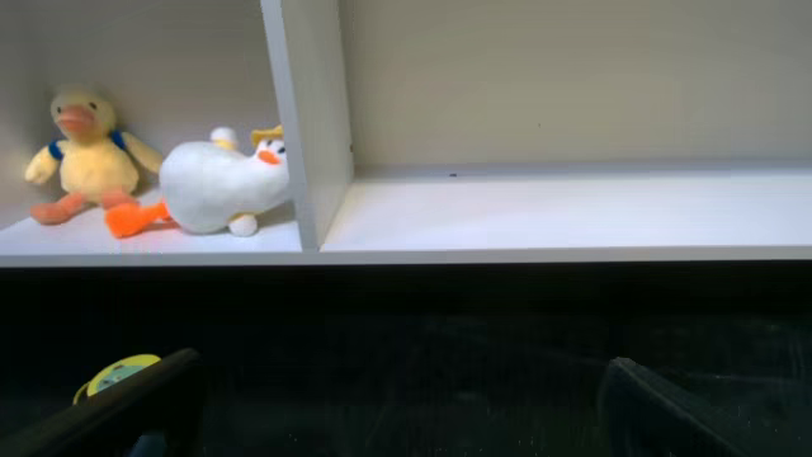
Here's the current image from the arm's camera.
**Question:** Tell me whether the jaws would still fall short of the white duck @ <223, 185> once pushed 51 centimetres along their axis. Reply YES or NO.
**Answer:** NO

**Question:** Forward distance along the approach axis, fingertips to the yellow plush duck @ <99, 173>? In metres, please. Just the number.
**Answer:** 0.302

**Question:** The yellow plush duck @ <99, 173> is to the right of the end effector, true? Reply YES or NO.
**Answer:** NO

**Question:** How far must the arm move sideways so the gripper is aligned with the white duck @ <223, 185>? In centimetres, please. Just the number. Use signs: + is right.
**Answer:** -14.4

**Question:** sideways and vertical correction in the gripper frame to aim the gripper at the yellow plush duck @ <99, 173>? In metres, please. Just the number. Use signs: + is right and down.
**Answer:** -0.302, 0.066

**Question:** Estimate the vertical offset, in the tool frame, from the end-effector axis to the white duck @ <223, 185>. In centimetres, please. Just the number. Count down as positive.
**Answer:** 4.7

